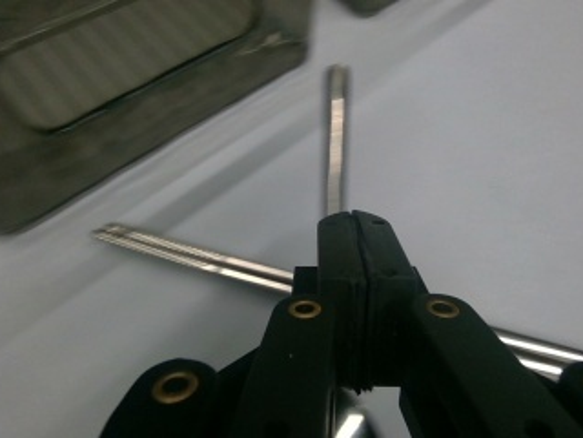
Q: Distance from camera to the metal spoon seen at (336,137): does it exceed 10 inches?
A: No.
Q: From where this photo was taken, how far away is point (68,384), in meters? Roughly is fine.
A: 0.13 meters.
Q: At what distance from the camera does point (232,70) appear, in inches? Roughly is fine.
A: 6 inches.
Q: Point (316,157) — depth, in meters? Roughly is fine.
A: 0.16 meters.
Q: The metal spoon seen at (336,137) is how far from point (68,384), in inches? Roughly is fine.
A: 5 inches.
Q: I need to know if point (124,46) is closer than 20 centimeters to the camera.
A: Yes.
